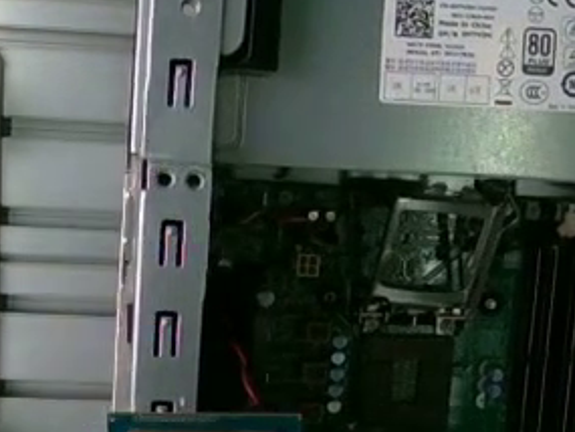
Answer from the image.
Estimate how far the socket located at 416,378 lies from the spot at pixel 59,87 in the physical scene.
20.7 centimeters

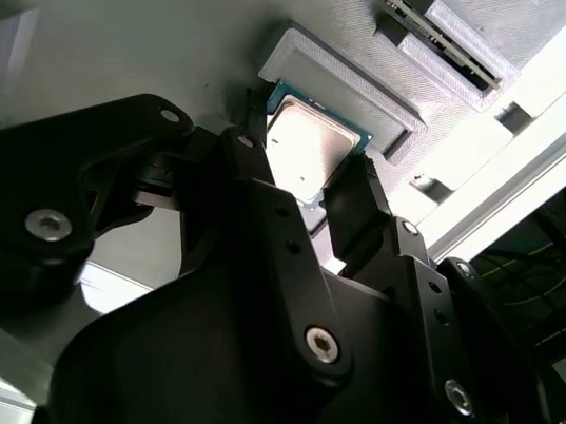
Estimate how far the spot at pixel 373,168 lies from the cpu located at 307,152 in the physical scene.
2.4 centimeters

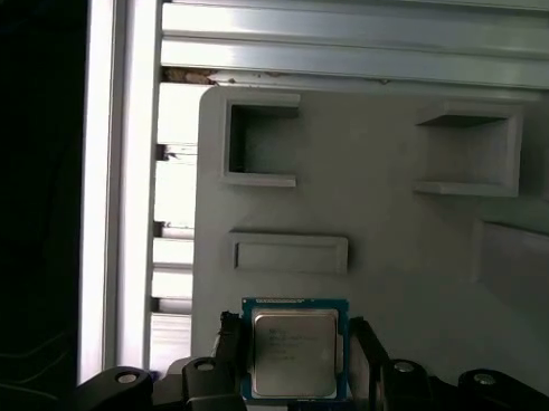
Estimate how far the cpu located at 292,353 lies from the grey fixture tray located at 425,287 in the physical scene.
10.0 centimeters

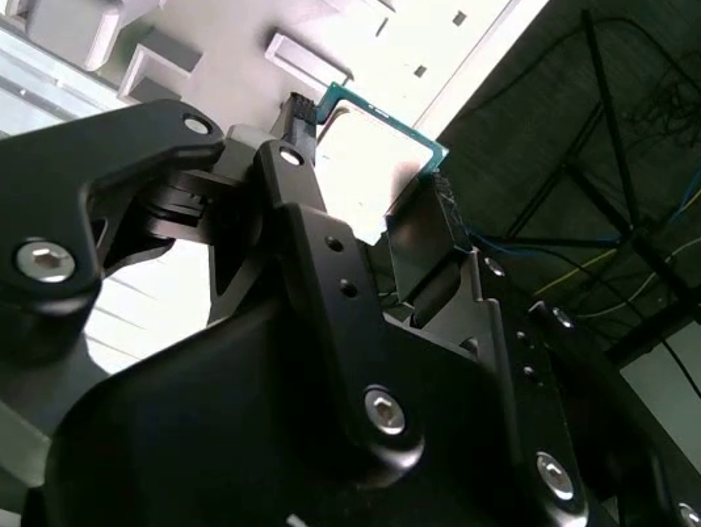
Estimate how far the cpu located at 372,158 lies from the spot at pixel 133,164 in the physical scene.
7.6 centimeters

